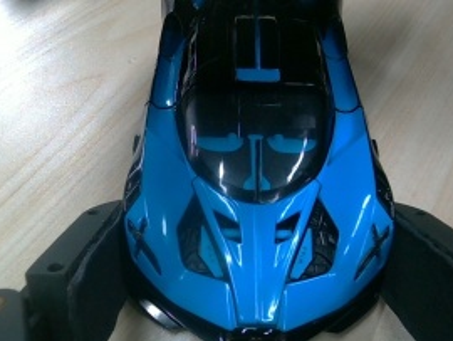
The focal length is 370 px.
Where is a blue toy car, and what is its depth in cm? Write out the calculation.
Pixel: (257, 197)
Edge pixels: (130, 176), (385, 176)
Apparent size = 385 − 130 = 255 px
Actual size ≈ 5.9 cm
Distance = focal length × actual size / apparent size = 370 × 5.9 / 255 = 8.6 cm
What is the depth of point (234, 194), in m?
0.082
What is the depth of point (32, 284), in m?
0.062
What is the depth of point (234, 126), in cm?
8.8
